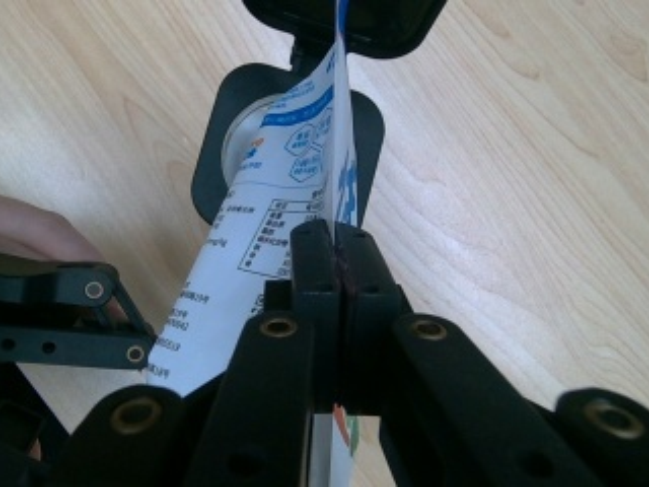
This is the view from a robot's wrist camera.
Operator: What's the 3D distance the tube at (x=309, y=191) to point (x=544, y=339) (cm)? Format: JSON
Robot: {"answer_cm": 23}
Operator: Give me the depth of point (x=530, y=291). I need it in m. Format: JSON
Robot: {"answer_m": 0.29}
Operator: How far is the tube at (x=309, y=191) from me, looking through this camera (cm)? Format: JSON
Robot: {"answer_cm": 13}
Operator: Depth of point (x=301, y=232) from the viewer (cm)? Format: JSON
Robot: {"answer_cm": 11}
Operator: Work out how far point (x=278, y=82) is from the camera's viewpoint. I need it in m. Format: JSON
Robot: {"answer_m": 0.18}
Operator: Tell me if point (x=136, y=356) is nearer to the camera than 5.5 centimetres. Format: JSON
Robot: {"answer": false}
